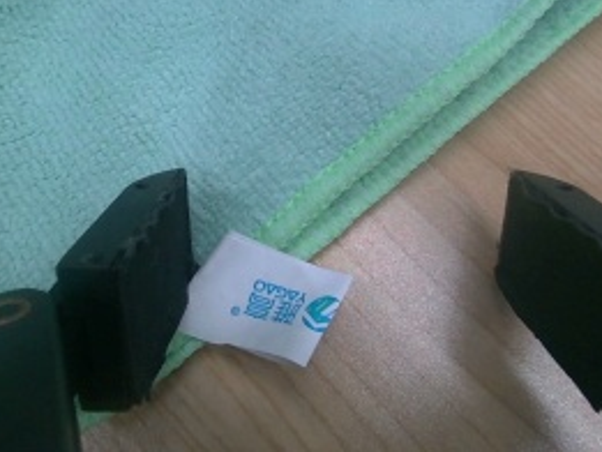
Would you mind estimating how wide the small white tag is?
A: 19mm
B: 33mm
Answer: A
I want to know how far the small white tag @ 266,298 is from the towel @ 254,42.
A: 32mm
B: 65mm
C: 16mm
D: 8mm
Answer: B
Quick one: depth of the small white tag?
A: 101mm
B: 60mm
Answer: A
